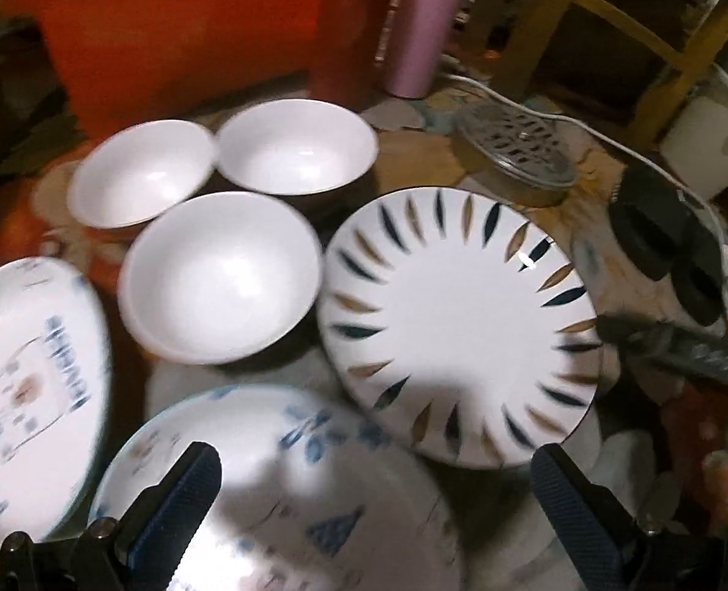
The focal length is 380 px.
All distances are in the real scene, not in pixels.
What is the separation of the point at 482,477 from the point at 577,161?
412mm

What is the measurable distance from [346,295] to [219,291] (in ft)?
0.258

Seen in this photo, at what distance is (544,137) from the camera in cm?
35.2

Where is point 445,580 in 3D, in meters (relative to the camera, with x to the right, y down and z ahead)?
(0.039, 0.138, 0.142)

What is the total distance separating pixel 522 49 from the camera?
14.53 inches

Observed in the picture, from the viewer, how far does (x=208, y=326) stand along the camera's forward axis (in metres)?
0.208

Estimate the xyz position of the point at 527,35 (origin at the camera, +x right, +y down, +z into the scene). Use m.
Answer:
(0.193, -0.329, 0.351)

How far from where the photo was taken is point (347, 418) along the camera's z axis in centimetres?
17.9

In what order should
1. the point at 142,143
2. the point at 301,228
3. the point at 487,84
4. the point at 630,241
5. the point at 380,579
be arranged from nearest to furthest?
1. the point at 380,579
2. the point at 301,228
3. the point at 142,143
4. the point at 630,241
5. the point at 487,84

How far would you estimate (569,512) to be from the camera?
0.074 meters

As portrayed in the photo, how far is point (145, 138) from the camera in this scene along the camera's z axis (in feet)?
0.791

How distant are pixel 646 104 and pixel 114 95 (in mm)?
715

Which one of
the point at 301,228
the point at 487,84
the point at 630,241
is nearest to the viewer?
the point at 301,228

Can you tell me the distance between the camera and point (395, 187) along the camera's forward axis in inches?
12.22

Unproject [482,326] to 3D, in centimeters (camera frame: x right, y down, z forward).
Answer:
(8.2, 2.1, 25.3)

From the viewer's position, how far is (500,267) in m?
0.279

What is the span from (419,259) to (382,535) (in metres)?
0.184

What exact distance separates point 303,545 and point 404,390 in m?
0.106

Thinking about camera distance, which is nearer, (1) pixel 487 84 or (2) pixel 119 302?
(2) pixel 119 302

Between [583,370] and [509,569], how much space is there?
5.63 inches

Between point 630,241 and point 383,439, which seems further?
point 630,241

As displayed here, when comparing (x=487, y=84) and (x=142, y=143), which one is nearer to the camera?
(x=142, y=143)

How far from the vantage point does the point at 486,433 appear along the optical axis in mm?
206
